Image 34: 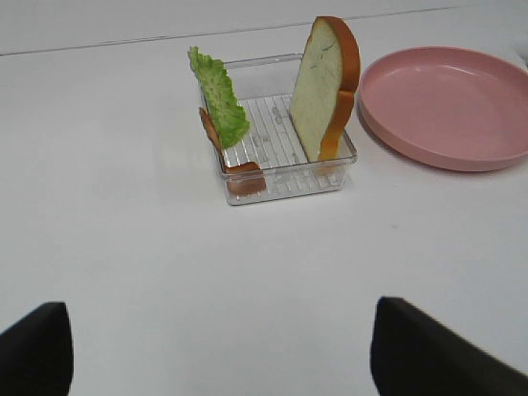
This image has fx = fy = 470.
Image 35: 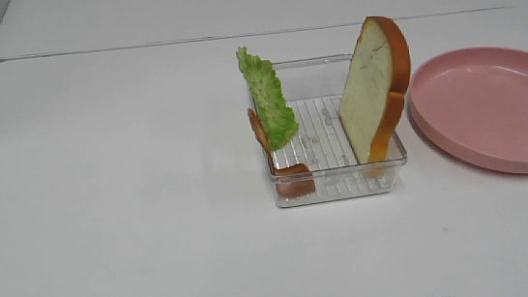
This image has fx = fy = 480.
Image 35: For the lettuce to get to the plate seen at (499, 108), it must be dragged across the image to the right.
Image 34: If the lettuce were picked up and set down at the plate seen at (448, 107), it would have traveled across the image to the right.
